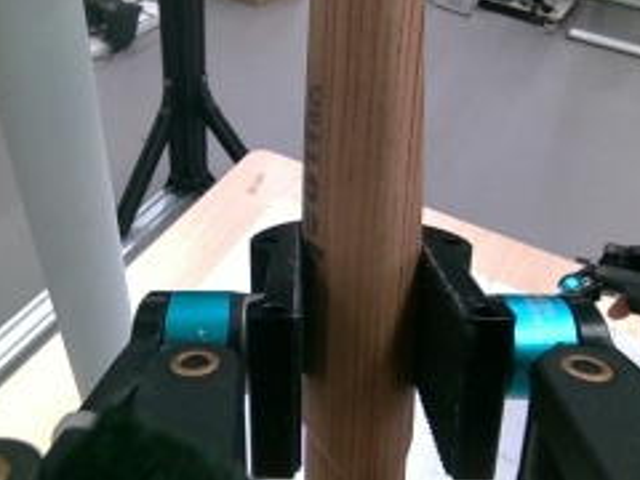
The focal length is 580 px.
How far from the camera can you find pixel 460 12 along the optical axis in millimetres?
2991

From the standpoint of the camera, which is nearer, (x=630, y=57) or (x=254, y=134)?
(x=254, y=134)

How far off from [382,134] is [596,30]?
3.392 meters

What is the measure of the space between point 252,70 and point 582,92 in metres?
1.376

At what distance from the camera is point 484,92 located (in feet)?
7.693

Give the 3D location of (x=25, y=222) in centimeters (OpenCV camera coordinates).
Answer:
(-78.1, -4.6, 149.3)

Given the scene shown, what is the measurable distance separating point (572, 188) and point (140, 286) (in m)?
1.680

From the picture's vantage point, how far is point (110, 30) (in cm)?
224.0

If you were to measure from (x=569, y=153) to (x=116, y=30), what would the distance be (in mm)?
1776

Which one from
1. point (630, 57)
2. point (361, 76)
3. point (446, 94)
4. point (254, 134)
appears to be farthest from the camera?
point (630, 57)

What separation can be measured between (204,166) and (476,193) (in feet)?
2.748

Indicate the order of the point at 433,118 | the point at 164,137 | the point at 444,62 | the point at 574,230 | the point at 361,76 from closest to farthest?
the point at 361,76 < the point at 164,137 < the point at 574,230 < the point at 433,118 < the point at 444,62

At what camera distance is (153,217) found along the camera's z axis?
155.1cm

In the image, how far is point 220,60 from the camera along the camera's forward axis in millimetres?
2353

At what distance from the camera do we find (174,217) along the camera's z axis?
5.154 feet

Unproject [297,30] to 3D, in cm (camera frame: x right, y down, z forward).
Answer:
(-10.6, -96.1, 265.1)

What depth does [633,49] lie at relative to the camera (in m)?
2.824

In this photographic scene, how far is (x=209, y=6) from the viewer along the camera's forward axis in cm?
275.3

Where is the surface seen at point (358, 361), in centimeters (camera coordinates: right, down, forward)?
(0.5, 1.7, 8.3)

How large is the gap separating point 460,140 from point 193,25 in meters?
1.073

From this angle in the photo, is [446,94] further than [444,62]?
No

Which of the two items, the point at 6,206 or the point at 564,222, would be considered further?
the point at 564,222

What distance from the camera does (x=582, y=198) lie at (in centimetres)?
187.0
